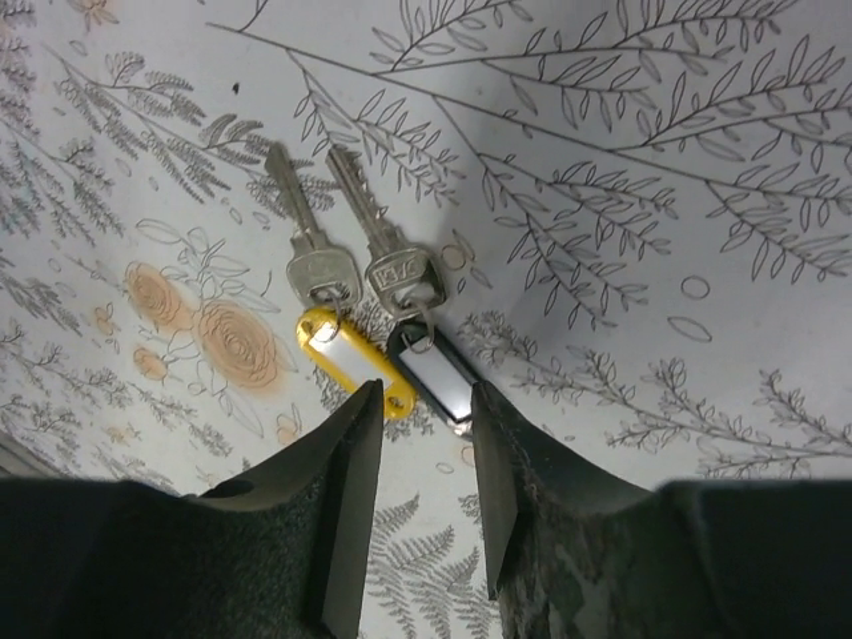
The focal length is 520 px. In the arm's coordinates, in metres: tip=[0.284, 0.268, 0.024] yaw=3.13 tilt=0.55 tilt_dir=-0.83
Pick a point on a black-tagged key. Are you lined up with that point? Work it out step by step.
Black-tagged key: pixel (439, 373)
Spot straight below the gripper: (448, 363)
Error right in the image: about -0.003 m
Error up in the image: about -0.005 m
Image right, in the arm's axes = (cos(yaw), sin(yaw)) = (cos(3.13), sin(3.13)) = (-1.000, 0.012)
Image up, in the arm's axes = (-sin(yaw), cos(yaw)) = (-0.012, -1.000)
Move = error right * image right + error up * image up = -0.003 * (-1.000, 0.012) + (-0.005) * (-0.012, -1.000) = (0.003, 0.005) m
New position = tip + move = (0.284, 0.268) + (0.003, 0.005) = (0.287, 0.273) m
Distance to move = sqrt(0.003^2 + 0.005^2) = 0.006 m
Lined up (within 0.02 m)? 0.006 < 0.02, so yes
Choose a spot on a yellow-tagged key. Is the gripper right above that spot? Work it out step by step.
Yellow-tagged key: pixel (344, 353)
Spot straight below the gripper: (448, 363)
Error right in the image: about -0.036 m
Error up in the image: about -0.002 m
Image right, in the arm's axes = (cos(yaw), sin(yaw)) = (cos(3.13), sin(3.13)) = (-1.000, 0.012)
Image up, in the arm's axes = (-sin(yaw), cos(yaw)) = (-0.012, -1.000)
Move = error right * image right + error up * image up = -0.036 * (-1.000, 0.012) + (-0.002) * (-0.012, -1.000) = (0.036, 0.002) m
New position = tip + move = (0.284, 0.268) + (0.036, 0.002) = (0.320, 0.270) m
Distance to move = sqrt(0.036^2 + 0.002^2) = 0.036 m
Lined up (within 0.02 m)? 0.036 >= 0.02, so no
